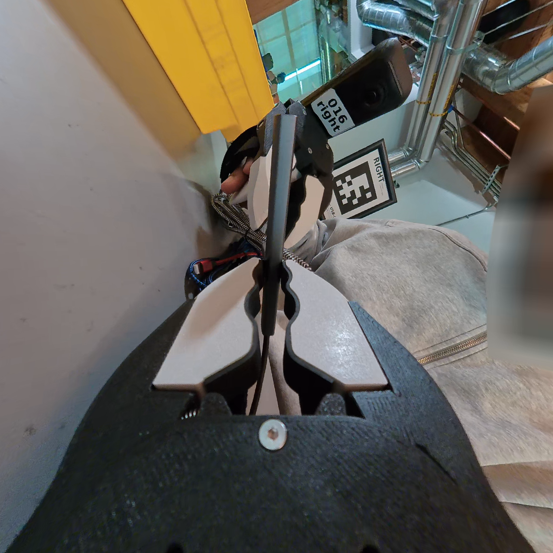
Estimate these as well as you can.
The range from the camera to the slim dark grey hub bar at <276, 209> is 11.1 centimetres.
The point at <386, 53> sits 16.6 centimetres from the camera.
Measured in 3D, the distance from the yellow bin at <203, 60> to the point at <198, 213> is 17.4 centimetres.
